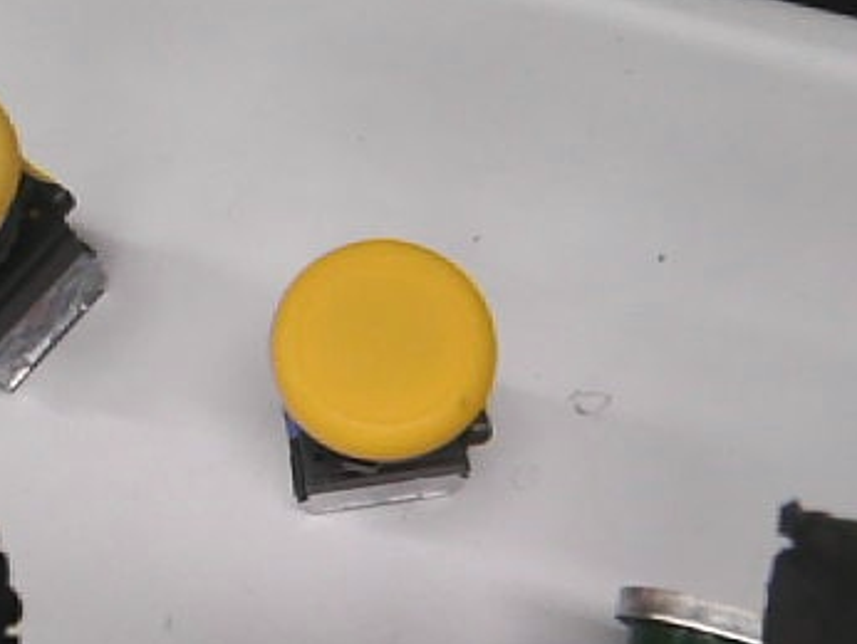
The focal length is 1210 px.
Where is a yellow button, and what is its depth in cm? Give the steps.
Pixel: (382, 333)
Opposite edges: (273, 350), (496, 350)
Size in pixels = 496 - 273 = 223 px
Physical size ≈ 3.7 cm
Depth = focal length × physical size / size in pixels = 1210 × 3.7 / 223 = 20.1 cm
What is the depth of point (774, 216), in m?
0.291
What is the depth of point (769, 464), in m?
0.271
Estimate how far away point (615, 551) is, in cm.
26.3
